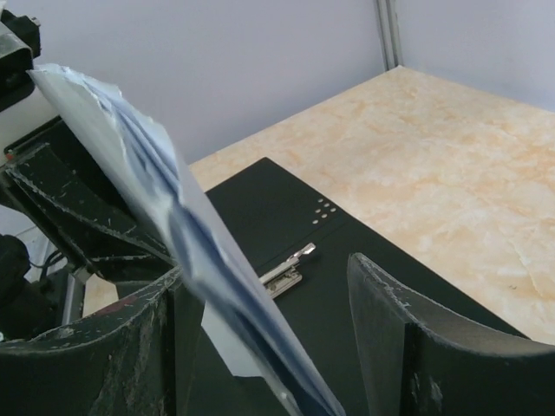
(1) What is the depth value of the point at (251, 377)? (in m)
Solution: 0.352m
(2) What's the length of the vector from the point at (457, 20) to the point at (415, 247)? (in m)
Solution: 0.444m
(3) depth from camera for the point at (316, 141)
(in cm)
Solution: 66.3cm
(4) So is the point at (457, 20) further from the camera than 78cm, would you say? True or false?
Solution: False
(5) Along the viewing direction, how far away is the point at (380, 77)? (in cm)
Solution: 79.0cm
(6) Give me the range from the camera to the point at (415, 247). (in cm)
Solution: 41.0cm
